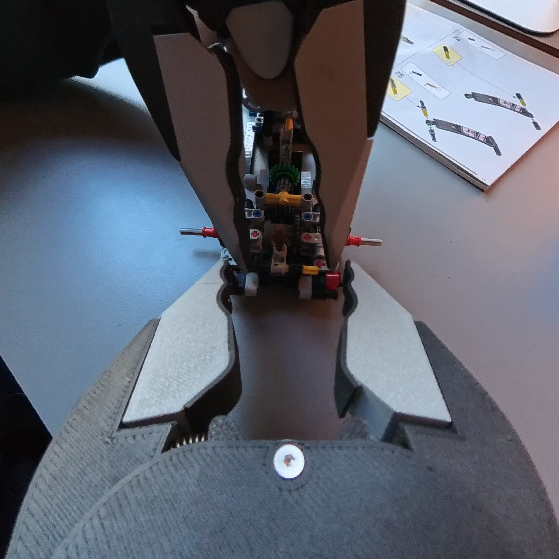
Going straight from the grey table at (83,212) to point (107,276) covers 6.1 cm.
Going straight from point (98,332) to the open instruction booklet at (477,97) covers 39.1 cm.
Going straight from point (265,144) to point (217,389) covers 18.4 cm.
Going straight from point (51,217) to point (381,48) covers 23.2 cm.
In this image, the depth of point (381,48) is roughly 8.8 cm.
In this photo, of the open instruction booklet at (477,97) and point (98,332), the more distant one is the open instruction booklet at (477,97).
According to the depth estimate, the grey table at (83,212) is 19.8 cm from the camera.
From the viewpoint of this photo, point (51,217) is 19.6 cm away.
